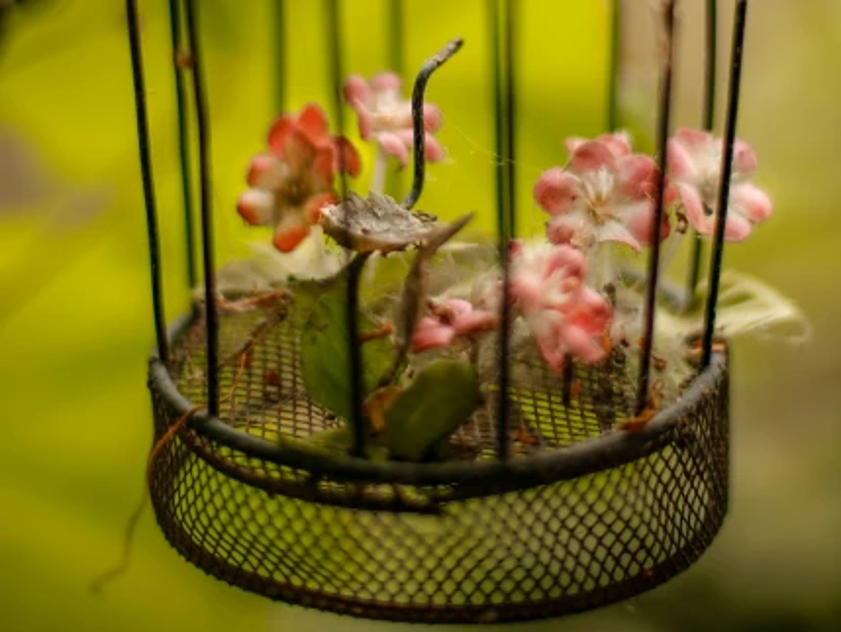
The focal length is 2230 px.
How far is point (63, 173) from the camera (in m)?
0.538
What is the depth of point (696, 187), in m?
0.422
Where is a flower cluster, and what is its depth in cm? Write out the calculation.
Pixel: (536, 271)
Edges: (238, 205), (747, 236)
Apparent size = √((747 - 238)² + (236 - 205)²) = 510 px
Physical size ≈ 9.4 cm
Depth = focal length · physical size / apparent size = 2230 · 9.4 / 510 = 41.1 cm
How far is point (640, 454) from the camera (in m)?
0.379
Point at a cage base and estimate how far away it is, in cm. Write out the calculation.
Pixel: (447, 526)
Edges: (165, 530), (722, 519)
Apparent size = √((722 - 165)² + (530 - 519)²) = 557 px
Physical size ≈ 9.4 cm
Depth = focal length · physical size / apparent size = 2230 · 9.4 / 557 = 37.6 cm
